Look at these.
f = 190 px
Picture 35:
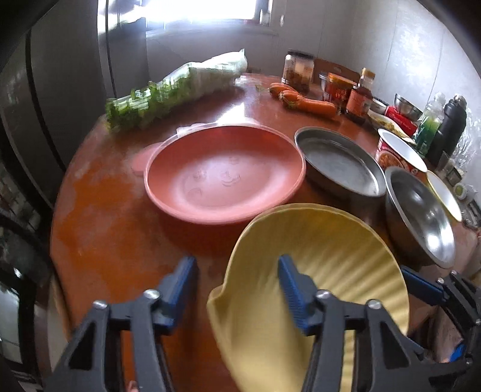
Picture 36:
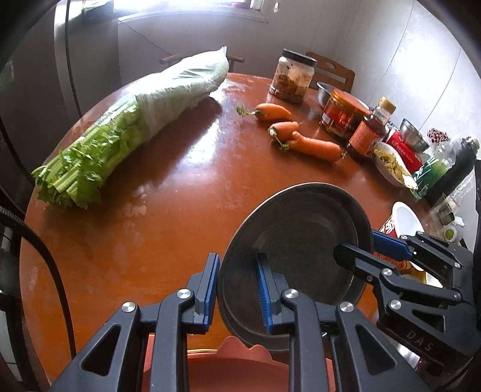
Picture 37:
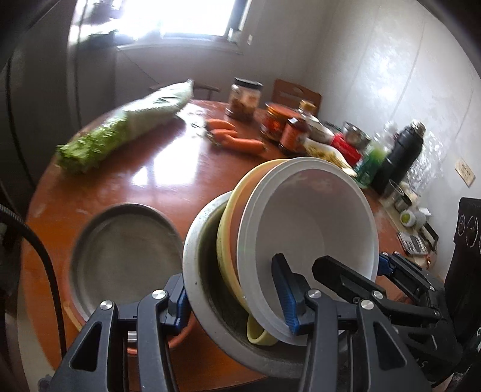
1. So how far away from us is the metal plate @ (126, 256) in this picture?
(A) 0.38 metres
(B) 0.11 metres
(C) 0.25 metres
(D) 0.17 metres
(D) 0.17 metres
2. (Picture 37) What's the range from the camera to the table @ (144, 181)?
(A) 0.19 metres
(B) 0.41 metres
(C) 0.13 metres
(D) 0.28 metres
(D) 0.28 metres
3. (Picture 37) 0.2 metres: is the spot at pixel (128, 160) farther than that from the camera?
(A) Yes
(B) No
(A) Yes
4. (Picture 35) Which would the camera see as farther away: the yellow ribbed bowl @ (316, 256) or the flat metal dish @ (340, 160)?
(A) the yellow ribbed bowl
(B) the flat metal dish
(B) the flat metal dish
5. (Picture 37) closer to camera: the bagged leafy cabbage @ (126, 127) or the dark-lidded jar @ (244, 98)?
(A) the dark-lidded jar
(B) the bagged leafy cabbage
(B) the bagged leafy cabbage
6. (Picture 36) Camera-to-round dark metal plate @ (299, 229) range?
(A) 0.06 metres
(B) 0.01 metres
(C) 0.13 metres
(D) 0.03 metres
(C) 0.13 metres
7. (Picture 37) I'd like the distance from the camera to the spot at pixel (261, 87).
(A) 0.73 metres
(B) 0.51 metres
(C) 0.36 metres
(B) 0.51 metres
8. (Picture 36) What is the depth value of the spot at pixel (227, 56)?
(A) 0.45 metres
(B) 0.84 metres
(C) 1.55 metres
(B) 0.84 metres
